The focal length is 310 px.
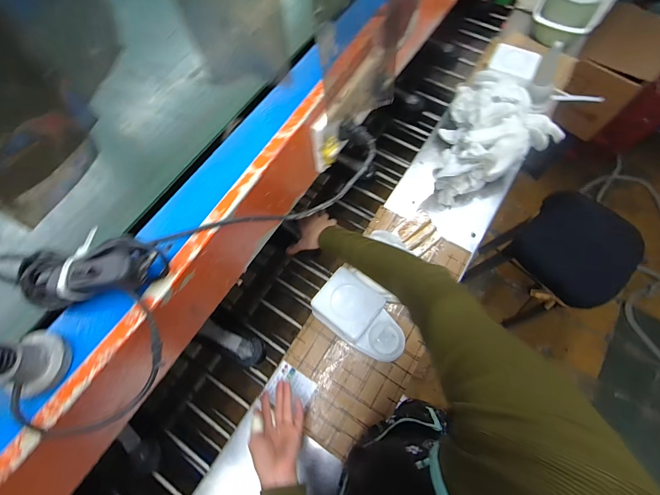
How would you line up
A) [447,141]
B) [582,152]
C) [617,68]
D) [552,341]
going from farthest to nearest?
1. [582,152]
2. [552,341]
3. [617,68]
4. [447,141]

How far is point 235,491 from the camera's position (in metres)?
0.57

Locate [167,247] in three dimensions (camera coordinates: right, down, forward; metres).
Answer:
(-0.116, 0.000, 0.220)

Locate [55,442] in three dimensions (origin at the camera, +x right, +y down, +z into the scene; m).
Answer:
(-0.174, 0.123, 0.195)

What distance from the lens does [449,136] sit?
2.592 ft

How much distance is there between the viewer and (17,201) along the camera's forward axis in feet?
0.48

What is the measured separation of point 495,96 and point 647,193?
5.645 feet

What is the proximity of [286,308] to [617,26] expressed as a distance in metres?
1.78

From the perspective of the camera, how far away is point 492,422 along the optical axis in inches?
7.53

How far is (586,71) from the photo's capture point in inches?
43.52

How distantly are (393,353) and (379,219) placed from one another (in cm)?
30.6

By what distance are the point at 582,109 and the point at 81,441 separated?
5.491 feet

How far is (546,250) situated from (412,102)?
62.2 cm

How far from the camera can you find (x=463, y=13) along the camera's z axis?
3.520 ft

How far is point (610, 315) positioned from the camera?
147.3cm

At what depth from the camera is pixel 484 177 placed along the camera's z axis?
2.371ft

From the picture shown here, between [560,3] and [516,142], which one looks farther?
[560,3]

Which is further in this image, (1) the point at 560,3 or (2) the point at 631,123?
(2) the point at 631,123

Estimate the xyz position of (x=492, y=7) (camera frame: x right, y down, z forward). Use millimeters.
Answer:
(553, -820, 1050)

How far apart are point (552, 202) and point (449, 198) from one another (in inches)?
19.39

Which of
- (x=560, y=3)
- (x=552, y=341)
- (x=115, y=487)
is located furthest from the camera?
(x=552, y=341)

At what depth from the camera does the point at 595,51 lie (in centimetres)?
130.0

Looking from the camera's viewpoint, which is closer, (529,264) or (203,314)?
(203,314)
